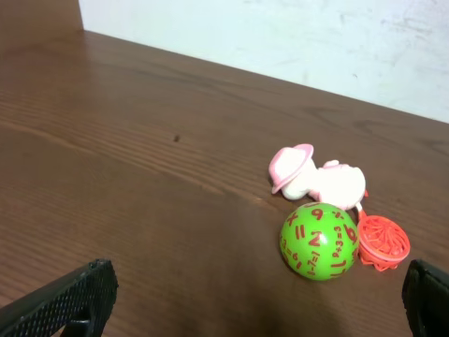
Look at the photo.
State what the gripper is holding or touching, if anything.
The gripper isn't holding or touching anything.
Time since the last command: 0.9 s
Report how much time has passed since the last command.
It has been 0.9 s since the last command.
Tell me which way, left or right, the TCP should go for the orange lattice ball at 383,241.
Right.
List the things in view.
Green numbered ball, pink-and-white toy, red-orange lattice ball, wooden surface, pale wall, black gripper fingers
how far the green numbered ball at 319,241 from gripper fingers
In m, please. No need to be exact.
Around 0.15 metres.
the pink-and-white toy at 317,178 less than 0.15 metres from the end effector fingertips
No.
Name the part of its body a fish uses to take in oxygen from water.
A fish uses its gills to take in oxygen from water.
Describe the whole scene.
A green ball with red numbers, a pink-and-white toy and a red-orange lattice ball sit close together on a dark brown wooden surface. A pale wall runs along the back, and two black gripper fingertips show at the lower left and lower right edges.
